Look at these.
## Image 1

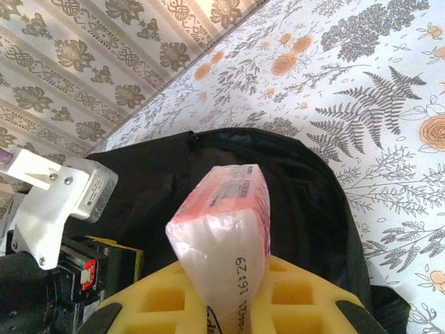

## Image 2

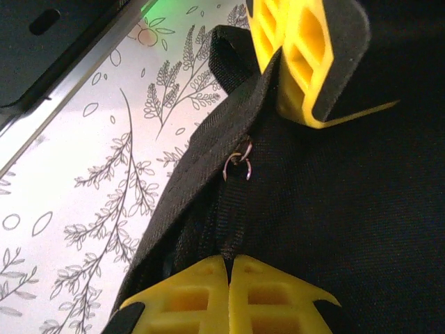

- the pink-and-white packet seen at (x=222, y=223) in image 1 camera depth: 6.7 centimeters
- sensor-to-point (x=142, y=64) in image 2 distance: 14.3 centimeters
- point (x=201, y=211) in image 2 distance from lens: 9.9 centimeters
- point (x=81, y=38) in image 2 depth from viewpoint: 12.9 centimeters
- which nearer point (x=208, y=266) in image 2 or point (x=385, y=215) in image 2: Point (x=208, y=266) in image 2
